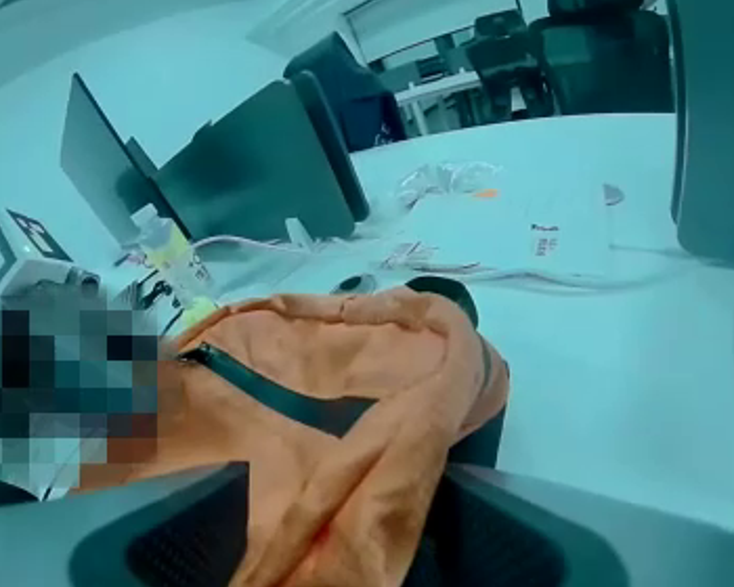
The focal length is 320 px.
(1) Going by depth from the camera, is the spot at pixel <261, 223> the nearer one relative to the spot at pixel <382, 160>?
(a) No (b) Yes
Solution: b
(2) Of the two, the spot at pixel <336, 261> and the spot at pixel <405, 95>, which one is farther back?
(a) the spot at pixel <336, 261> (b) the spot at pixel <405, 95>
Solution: b
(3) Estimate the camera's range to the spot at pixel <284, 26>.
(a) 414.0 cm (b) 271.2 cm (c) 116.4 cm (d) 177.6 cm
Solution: b
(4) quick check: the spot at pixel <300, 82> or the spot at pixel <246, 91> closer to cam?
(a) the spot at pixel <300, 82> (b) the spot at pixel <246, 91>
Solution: a
